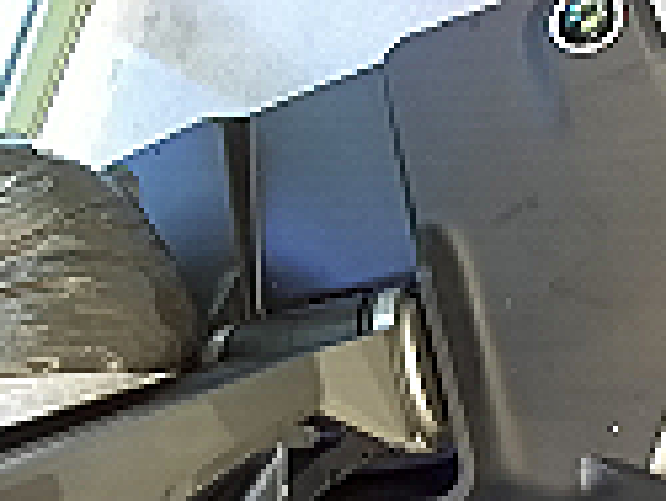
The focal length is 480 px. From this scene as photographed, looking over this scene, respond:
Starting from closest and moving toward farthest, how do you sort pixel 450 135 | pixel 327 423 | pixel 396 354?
pixel 327 423
pixel 396 354
pixel 450 135

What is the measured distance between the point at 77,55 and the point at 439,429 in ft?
3.562

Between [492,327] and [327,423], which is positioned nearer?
[327,423]

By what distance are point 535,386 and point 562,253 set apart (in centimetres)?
10.8

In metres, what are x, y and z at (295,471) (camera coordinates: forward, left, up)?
(0.276, 0.021, -0.126)

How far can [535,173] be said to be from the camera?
38.8cm

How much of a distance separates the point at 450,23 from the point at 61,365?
1.320ft

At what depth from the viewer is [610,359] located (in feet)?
1.153

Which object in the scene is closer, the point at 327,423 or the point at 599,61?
the point at 327,423

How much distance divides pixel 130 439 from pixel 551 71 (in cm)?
39.8

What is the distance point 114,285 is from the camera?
0.316 metres

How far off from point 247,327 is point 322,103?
0.833ft

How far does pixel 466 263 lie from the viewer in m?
0.398

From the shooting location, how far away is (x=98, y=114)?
88.0 centimetres

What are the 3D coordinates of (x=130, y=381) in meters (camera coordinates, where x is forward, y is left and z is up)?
(0.288, 0.117, -0.076)

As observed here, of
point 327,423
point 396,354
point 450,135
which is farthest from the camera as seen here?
point 450,135

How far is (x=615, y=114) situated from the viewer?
36.9cm

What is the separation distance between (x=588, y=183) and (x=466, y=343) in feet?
0.531

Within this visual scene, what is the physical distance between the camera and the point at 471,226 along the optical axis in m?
0.401

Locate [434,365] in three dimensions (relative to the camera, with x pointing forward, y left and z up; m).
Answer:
(0.374, -0.080, -0.090)

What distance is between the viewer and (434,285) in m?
0.401

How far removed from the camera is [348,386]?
0.948 ft

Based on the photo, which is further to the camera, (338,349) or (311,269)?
(311,269)
